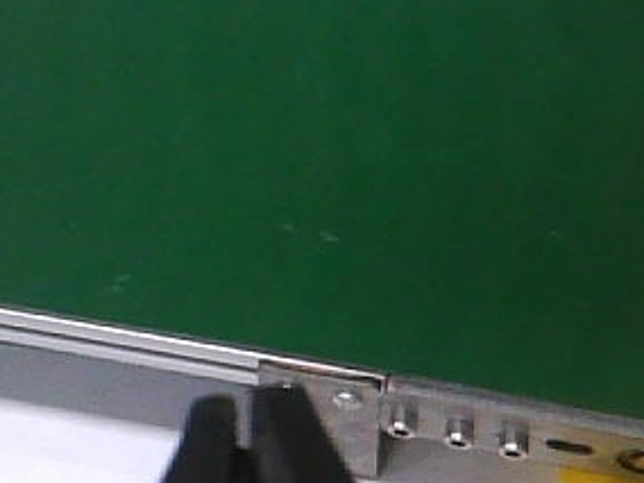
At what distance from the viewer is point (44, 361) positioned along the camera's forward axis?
373 mm

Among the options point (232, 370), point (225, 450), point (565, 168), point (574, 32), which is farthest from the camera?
point (574, 32)

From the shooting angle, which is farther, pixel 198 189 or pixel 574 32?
pixel 574 32

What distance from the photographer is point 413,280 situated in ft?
1.008

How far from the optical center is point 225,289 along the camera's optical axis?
30.6 cm

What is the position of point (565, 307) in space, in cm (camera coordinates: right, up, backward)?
(6.4, -1.7, -30.3)

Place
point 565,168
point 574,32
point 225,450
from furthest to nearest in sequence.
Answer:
point 574,32 → point 565,168 → point 225,450

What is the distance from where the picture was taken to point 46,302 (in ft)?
0.997

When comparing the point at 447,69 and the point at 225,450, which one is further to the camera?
the point at 447,69

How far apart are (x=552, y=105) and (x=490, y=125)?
0.020m

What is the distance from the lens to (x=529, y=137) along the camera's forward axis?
1.086ft

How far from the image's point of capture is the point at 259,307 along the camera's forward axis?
0.303m

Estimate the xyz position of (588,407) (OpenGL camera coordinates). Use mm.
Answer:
(66, -41, -288)

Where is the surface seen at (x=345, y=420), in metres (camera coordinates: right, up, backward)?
(0.006, -0.049, -0.310)

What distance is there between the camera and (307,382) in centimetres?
29.9

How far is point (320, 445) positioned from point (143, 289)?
0.693 feet

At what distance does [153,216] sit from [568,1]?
0.488 feet

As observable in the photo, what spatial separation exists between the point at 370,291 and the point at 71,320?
82mm

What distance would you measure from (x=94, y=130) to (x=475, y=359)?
0.431 feet

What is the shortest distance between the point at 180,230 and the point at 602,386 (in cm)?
12.0

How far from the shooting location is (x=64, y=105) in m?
0.338

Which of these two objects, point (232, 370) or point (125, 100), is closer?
point (232, 370)

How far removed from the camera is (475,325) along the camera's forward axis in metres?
0.300
